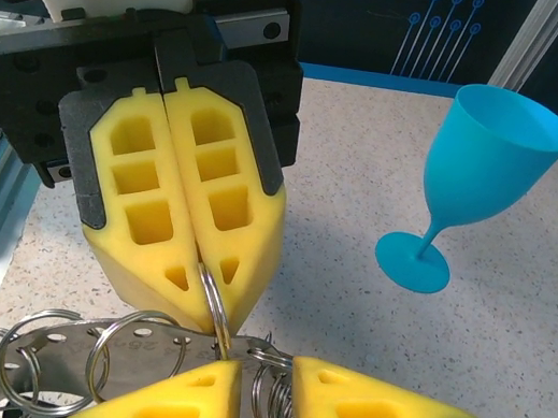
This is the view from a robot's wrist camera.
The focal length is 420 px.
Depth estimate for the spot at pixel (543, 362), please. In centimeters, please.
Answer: Approx. 36.1 cm
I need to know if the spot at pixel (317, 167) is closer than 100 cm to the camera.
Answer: Yep
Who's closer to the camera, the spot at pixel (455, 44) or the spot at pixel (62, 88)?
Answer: The spot at pixel (62, 88)
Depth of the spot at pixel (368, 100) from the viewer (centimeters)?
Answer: Approx. 64.4 cm
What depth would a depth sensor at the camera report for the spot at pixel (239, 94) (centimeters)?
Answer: Approx. 11.4 cm
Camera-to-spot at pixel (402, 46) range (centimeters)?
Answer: Approx. 72.1 cm
